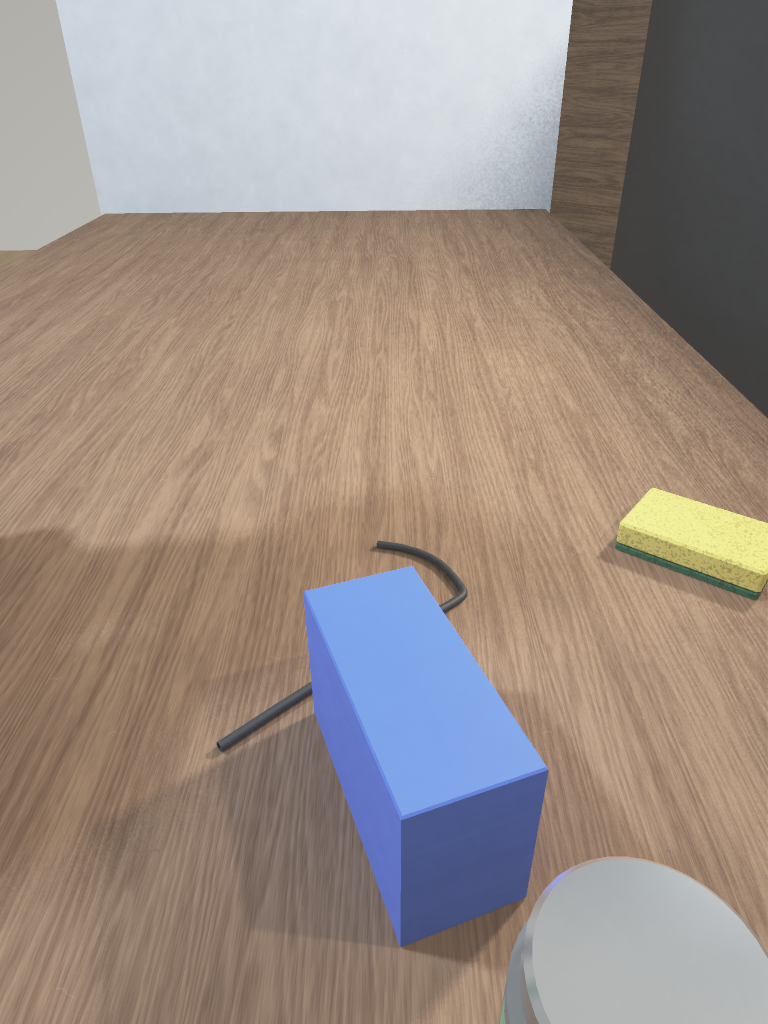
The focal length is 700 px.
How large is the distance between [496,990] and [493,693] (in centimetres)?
12.1

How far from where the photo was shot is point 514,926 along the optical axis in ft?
1.04

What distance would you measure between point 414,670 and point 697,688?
0.707 ft

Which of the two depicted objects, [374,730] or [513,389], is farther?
[513,389]

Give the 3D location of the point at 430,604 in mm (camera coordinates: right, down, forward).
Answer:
(24, 47, 361)

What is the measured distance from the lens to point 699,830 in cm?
35.5

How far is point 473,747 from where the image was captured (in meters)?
0.28

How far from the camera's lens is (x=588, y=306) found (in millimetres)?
1111

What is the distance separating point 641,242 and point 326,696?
1661 mm

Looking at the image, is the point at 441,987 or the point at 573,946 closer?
the point at 573,946

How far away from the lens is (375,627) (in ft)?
1.14

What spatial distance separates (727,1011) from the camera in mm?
164

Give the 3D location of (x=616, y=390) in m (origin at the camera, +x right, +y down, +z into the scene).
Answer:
(0.273, -0.143, 0.828)

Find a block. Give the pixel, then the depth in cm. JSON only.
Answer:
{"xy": [422, 753], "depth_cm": 28.3}

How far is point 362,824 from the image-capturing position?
13.35 inches

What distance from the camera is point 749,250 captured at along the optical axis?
3.896ft

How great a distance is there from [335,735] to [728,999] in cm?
22.4

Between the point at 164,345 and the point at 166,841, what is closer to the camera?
the point at 166,841
